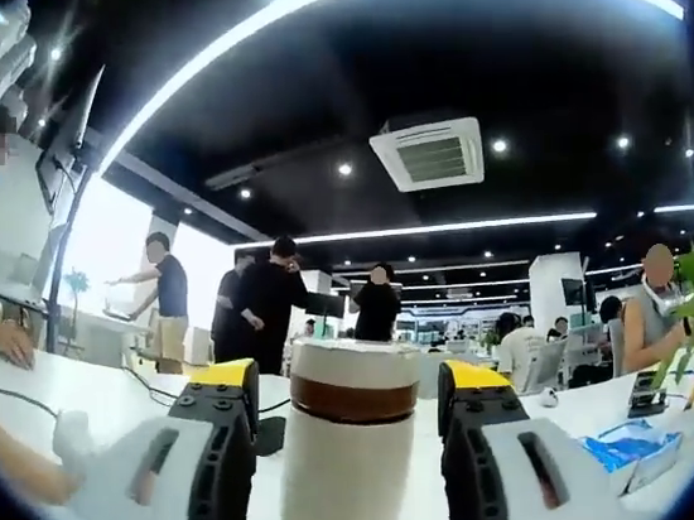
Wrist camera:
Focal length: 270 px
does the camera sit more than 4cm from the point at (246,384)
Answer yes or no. Yes
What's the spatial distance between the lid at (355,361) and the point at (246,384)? 4.2cm
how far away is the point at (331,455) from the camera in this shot 7.5cm
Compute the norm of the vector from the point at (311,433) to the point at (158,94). 245.9cm
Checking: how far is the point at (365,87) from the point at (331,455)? 238.6cm
